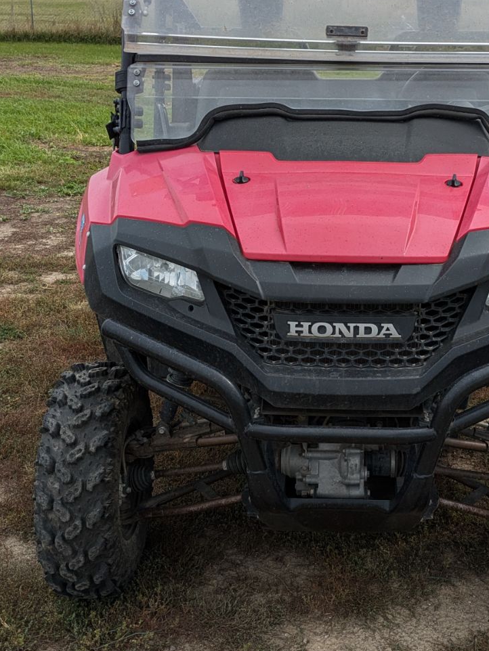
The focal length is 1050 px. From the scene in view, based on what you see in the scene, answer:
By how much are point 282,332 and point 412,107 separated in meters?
1.03

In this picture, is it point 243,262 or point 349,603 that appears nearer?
point 243,262

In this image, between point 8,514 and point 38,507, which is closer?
point 38,507

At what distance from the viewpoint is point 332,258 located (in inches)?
105

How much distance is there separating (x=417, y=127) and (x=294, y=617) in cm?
159

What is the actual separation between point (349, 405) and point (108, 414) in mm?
815

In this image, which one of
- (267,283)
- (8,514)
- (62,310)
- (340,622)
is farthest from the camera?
(62,310)

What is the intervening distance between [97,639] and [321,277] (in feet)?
4.33

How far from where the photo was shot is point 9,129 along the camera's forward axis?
12.6 metres

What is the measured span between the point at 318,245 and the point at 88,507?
3.44ft

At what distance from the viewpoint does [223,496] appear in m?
3.81

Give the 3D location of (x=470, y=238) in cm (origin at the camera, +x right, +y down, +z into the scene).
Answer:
(60, -23, 275)

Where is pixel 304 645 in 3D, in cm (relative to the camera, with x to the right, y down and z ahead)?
(18, 96, 314)

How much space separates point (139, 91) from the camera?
11.8ft

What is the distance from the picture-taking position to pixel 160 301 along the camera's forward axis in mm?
2898

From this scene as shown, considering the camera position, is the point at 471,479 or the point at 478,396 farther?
the point at 478,396

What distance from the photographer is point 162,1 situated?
3596 mm

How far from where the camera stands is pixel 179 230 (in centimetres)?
288

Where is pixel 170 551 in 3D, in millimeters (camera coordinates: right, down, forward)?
(-256, 788, 3684)

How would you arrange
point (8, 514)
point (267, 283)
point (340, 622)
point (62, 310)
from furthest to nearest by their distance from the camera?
1. point (62, 310)
2. point (8, 514)
3. point (340, 622)
4. point (267, 283)

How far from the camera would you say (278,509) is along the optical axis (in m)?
2.96

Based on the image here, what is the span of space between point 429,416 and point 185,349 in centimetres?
68

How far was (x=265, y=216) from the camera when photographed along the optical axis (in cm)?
283
